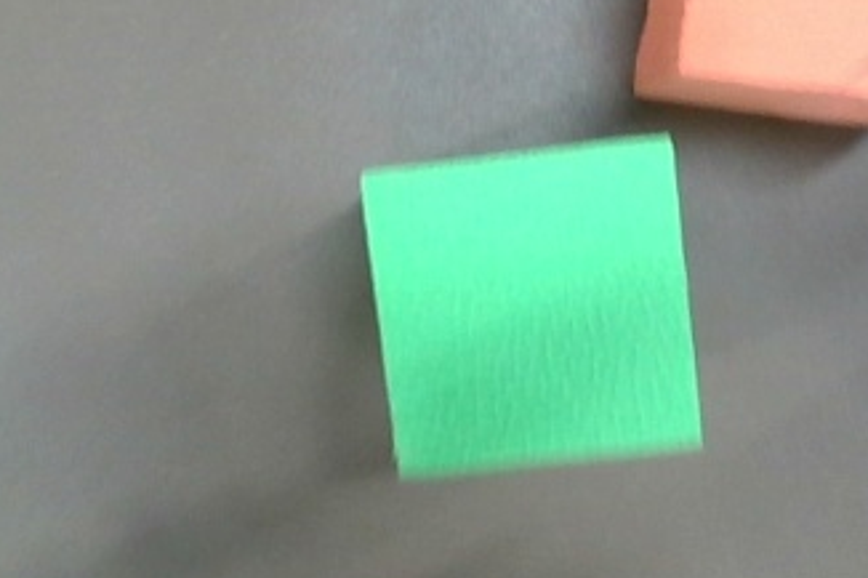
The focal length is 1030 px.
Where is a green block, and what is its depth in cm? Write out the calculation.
Pixel: (531, 270)
Endpoints: (516, 155), (548, 462)
Size in pixels = √((548 − 516)² + (462 − 155)²) = 309 px
Real size ≈ 6.0 cm
Depth = focal length × real size ÷ size in pixels = 1030 × 6.0 ÷ 309 = 20.0 cm
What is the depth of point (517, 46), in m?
0.253
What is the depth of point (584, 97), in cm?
25.4
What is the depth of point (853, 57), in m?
0.199
